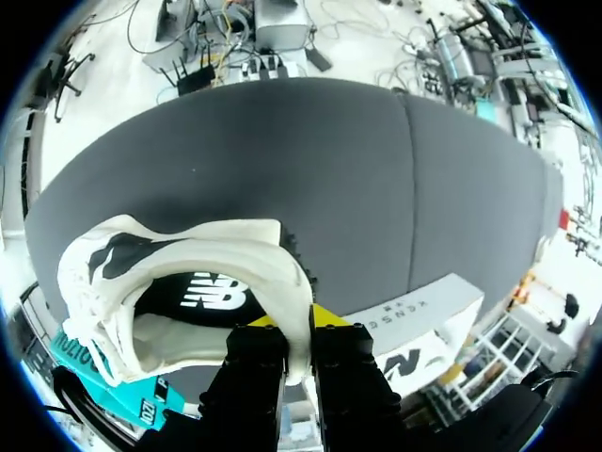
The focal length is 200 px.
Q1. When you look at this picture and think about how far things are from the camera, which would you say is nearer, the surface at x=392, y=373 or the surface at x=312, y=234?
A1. surface at x=312, y=234

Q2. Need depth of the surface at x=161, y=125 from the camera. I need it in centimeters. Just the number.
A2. 19.5

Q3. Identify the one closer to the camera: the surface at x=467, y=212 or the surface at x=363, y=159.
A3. surface at x=363, y=159

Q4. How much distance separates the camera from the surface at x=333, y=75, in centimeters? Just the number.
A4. 84.2

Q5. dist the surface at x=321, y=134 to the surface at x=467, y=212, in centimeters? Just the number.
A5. 35.0

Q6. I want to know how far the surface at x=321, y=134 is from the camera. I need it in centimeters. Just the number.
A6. 23.6

